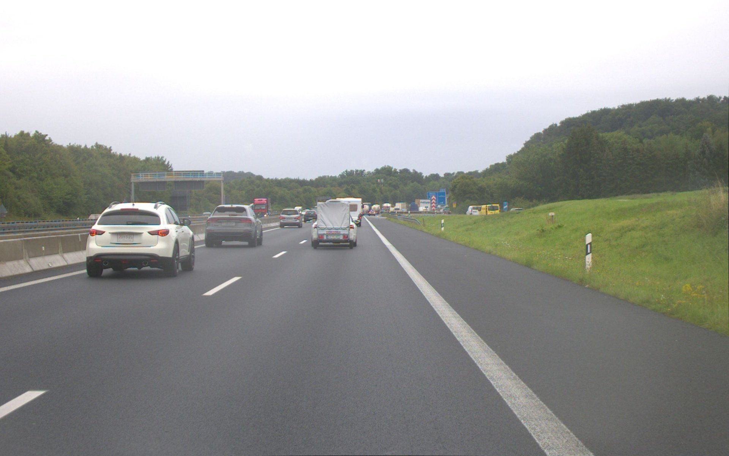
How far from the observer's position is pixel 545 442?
858 centimetres

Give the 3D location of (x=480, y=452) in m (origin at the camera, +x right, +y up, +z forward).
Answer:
(0.75, -1.43, 8.22)

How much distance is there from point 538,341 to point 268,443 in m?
7.05

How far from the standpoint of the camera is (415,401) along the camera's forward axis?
10.4 meters

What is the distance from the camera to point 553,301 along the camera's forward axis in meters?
21.4

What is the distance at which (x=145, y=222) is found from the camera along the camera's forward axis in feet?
89.4

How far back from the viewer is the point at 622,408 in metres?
10.1

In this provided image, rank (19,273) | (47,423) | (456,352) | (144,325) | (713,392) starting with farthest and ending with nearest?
(19,273) > (144,325) > (456,352) > (713,392) > (47,423)

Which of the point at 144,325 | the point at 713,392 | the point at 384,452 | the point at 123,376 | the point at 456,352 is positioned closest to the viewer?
the point at 384,452

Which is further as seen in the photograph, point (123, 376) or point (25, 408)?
point (123, 376)

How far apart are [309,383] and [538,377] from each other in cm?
213

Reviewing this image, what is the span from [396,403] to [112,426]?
2.34 metres

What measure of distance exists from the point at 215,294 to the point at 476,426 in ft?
45.7

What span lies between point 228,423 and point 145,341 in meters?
6.04

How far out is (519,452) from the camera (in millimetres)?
8160

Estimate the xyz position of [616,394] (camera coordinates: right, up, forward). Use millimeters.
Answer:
(2104, -1407, 10759)

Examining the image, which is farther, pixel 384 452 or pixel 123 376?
pixel 123 376

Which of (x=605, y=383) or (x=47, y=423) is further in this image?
(x=605, y=383)

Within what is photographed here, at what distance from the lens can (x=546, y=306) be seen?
20.4 m

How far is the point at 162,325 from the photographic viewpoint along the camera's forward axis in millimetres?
16821

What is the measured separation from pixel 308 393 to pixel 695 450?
3.64 m

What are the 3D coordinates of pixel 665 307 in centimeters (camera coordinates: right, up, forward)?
(475, -132, 2037)

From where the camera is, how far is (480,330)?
1636 centimetres
